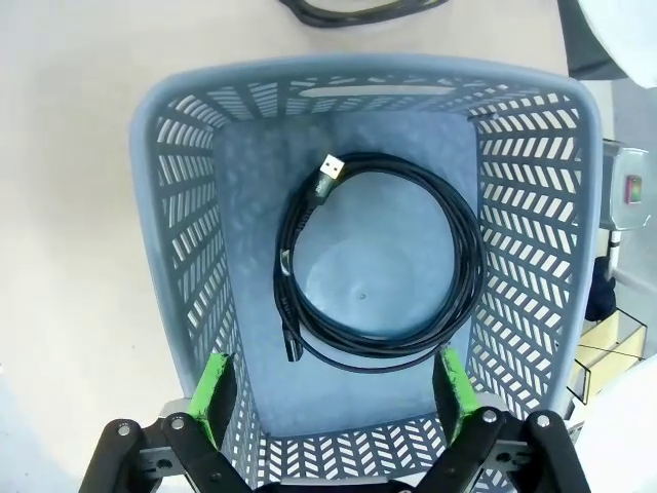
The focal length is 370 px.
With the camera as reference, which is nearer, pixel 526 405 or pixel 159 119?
pixel 159 119

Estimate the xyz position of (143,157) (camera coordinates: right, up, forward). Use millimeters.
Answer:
(-71, 37, 126)

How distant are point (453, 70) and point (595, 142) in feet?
0.300

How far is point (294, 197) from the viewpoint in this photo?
0.858ft

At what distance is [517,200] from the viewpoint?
0.232 metres

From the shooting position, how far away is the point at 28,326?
0.863 feet

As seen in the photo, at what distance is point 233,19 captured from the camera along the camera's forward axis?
0.223 metres

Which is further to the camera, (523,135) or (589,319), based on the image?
(589,319)

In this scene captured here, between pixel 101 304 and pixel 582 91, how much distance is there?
0.363 meters

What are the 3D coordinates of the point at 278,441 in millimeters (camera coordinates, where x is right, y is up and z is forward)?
(-48, -177, 320)

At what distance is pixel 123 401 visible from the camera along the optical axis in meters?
0.298

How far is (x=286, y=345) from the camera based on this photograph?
0.964ft

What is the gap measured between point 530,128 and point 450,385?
7.03 inches

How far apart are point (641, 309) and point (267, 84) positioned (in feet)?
6.677

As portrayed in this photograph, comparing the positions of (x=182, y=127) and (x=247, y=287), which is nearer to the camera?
(x=182, y=127)

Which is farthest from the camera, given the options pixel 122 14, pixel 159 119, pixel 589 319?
pixel 589 319

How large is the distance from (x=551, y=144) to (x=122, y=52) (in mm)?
298

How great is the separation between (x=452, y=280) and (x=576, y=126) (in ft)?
0.552

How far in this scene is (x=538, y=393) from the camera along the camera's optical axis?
0.728 feet

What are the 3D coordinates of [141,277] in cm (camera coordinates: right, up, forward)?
(-14.8, -1.9, 26.8)

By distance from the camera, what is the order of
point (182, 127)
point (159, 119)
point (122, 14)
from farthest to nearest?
point (122, 14) > point (182, 127) > point (159, 119)

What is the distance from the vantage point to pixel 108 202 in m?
0.248

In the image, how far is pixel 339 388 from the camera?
1.043 ft
